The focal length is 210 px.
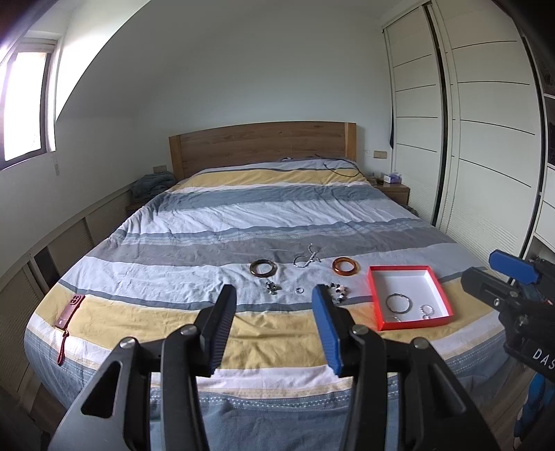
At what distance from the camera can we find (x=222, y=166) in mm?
1924

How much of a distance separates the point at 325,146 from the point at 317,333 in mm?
1840

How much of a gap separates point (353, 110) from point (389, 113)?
0.425 metres

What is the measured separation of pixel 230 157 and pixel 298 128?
2.276 feet

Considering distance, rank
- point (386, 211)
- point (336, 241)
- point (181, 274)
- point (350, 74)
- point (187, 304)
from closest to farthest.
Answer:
point (187, 304)
point (181, 274)
point (336, 241)
point (386, 211)
point (350, 74)

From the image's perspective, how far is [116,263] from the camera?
0.652 metres

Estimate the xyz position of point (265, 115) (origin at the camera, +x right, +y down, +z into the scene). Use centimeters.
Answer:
(-8.3, -111.3, 178.5)

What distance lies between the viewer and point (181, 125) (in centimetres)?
176.8

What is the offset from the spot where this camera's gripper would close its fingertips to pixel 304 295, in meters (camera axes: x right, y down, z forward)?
(0.076, 0.124, 0.398)

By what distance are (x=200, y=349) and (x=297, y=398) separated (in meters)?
0.317

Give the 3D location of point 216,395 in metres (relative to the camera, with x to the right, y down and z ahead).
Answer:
(-0.098, 0.272, 0.272)

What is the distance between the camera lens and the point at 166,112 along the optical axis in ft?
5.543

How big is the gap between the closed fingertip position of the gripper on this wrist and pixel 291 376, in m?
0.295

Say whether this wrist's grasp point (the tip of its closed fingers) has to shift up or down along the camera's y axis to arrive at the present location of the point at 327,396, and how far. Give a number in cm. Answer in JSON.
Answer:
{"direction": "down", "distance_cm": 24.1}

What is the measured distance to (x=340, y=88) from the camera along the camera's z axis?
1.674 m

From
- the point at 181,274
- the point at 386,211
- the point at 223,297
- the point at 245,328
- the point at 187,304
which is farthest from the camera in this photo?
the point at 386,211

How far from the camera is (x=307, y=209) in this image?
3.427 feet

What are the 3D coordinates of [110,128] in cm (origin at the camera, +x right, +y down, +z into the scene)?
(-147.8, -94.2, 130.9)

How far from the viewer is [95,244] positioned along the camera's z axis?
1.277 meters

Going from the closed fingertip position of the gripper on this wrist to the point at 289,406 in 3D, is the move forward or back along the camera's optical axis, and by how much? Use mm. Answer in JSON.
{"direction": "forward", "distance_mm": 134}

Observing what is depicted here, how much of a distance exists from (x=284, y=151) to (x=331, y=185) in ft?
2.191

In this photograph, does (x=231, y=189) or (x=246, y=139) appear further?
(x=246, y=139)

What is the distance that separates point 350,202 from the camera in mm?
1144

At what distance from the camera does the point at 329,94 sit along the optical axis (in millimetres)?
1704

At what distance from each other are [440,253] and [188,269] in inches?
34.91

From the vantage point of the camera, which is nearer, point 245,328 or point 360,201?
point 245,328

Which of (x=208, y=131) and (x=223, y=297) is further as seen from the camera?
(x=208, y=131)
